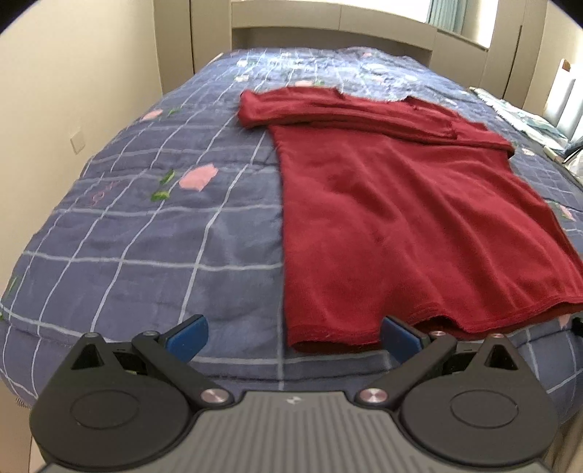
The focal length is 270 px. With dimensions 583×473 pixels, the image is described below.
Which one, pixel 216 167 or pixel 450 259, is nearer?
pixel 450 259

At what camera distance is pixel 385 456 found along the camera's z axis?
0.130 ft

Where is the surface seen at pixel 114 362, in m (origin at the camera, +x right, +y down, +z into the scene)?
(-0.057, 0.034, 0.066)

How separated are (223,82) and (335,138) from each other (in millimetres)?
418

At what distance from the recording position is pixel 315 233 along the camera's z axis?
0.689 ft

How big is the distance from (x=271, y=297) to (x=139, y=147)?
1.017 feet

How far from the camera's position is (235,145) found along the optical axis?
326mm

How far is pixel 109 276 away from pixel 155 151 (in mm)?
208

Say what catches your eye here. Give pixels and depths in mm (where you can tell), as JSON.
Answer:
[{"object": "blue checked quilt", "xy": [146, 218], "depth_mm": 230}, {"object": "beige wall", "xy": [55, 91]}, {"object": "dark red sweater", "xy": [394, 204], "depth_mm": 247}]

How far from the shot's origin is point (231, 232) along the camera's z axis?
0.717 feet

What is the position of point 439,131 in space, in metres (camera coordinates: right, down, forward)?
(0.243, -0.205, 0.375)

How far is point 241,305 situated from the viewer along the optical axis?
0.584 feet

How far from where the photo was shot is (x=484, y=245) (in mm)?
210

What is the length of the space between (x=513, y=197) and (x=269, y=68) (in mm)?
722

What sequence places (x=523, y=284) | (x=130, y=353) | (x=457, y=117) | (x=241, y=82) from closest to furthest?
(x=130, y=353) < (x=523, y=284) < (x=457, y=117) < (x=241, y=82)

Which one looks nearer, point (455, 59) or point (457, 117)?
point (457, 117)

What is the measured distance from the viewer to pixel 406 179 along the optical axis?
0.910 feet

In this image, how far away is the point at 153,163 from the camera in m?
0.30
